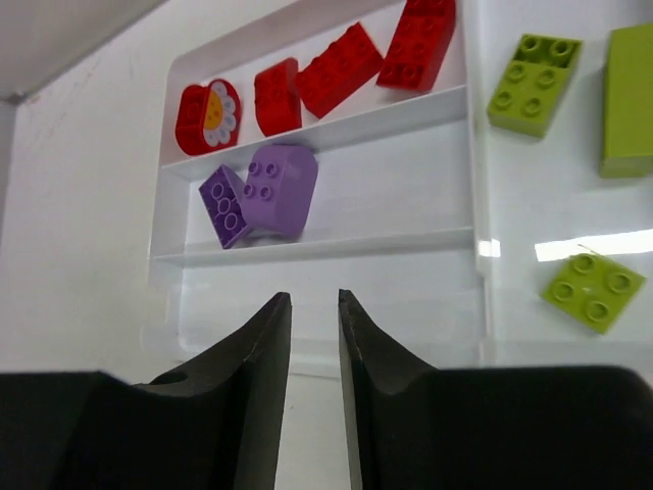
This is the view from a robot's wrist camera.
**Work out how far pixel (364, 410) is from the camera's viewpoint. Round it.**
I'd say 0.06 m.

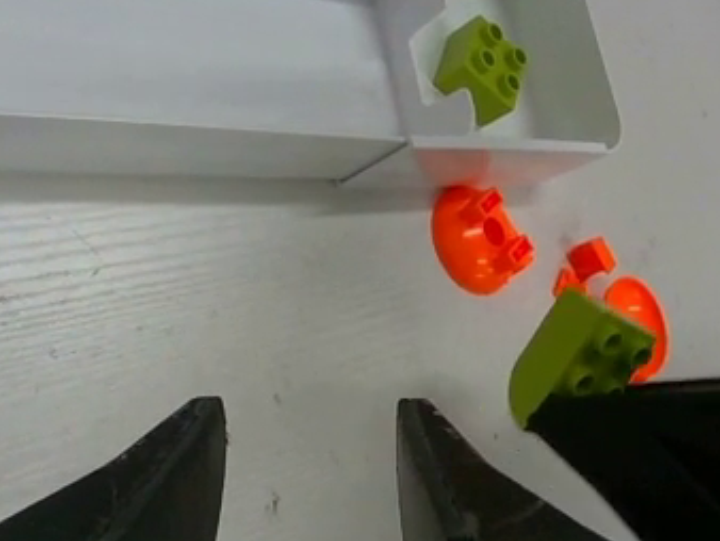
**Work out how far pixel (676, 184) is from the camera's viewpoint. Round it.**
I'd say 0.48 m.

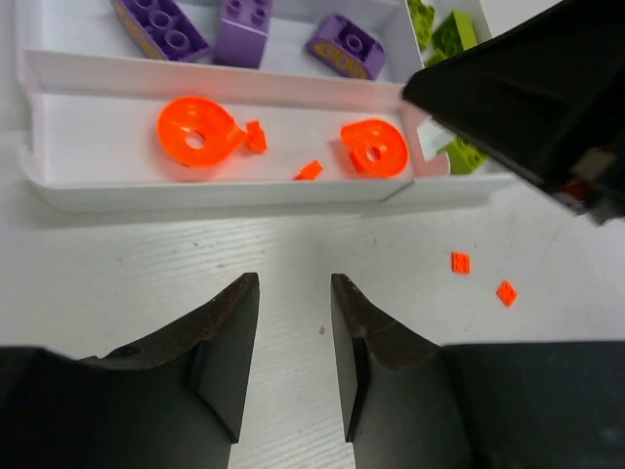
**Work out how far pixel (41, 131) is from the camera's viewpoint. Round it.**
I'd say 0.21 m.

